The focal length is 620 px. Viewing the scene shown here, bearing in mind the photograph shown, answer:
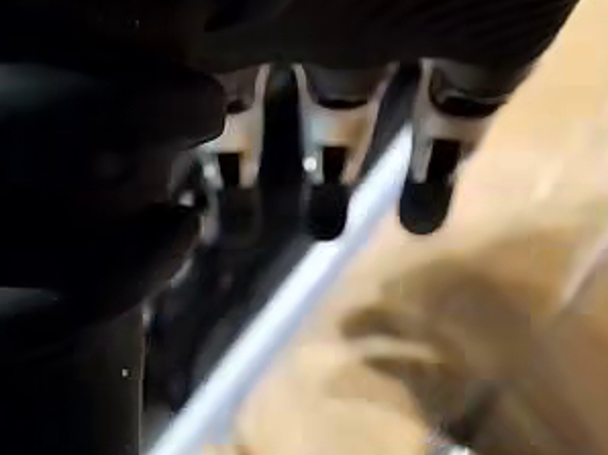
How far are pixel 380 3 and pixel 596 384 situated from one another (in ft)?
0.37

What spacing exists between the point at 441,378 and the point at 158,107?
0.492ft

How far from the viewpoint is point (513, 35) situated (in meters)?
0.10

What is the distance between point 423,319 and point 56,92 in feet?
0.56

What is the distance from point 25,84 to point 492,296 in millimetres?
165

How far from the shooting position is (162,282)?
0.221ft

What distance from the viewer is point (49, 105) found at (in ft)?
0.16

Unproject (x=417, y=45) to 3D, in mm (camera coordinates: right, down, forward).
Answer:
(16, -26, 95)

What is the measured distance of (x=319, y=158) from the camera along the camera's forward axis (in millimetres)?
154

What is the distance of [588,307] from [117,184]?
143 millimetres

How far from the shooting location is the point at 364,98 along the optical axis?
0.418 ft

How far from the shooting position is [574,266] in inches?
6.93

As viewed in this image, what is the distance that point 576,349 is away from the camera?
0.527 ft

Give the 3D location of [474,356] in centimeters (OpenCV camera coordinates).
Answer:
(5.0, 3.8, 18.3)

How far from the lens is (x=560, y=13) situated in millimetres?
95

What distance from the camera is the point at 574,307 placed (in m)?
0.17

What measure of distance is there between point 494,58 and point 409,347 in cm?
12.0

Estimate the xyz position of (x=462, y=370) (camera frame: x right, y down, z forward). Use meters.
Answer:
(0.047, 0.043, 0.183)
